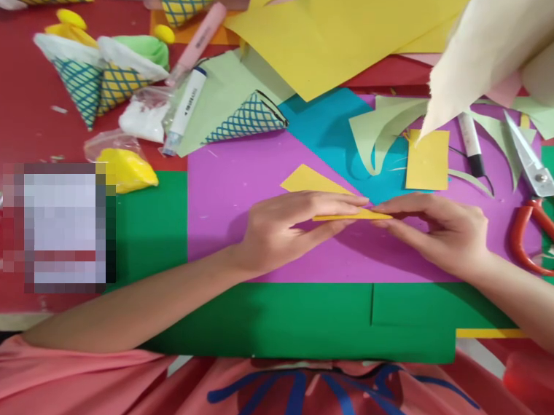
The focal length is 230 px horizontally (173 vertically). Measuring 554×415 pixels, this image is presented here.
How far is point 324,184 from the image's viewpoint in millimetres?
239

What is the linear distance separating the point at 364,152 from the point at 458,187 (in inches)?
4.39

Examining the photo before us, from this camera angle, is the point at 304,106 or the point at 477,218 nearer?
the point at 477,218

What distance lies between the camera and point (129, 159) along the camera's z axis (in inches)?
10.40

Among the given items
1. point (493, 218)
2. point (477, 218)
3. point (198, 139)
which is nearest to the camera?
point (477, 218)

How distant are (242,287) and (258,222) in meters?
0.121

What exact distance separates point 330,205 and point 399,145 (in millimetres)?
142

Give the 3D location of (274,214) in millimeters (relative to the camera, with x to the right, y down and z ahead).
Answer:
(-1, 7, 159)

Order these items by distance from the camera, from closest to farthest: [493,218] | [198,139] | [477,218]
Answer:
[477,218]
[493,218]
[198,139]

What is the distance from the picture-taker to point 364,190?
8.92 inches

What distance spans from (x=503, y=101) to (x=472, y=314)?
0.306 metres

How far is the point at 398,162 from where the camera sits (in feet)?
0.722

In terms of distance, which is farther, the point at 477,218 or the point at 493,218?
the point at 493,218

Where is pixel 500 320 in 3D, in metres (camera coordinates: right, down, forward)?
(0.233, 0.159, 0.186)

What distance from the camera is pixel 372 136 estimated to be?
20.9 cm

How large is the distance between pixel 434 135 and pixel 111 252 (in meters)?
0.370

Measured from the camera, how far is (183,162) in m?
0.280

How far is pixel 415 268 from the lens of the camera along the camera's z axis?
20.9 centimetres

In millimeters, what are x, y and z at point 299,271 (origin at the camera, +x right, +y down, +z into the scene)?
(23, 89, 236)

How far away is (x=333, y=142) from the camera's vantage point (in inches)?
9.46

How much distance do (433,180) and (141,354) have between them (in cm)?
36.3

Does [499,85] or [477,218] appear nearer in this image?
[477,218]

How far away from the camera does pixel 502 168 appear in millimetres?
196
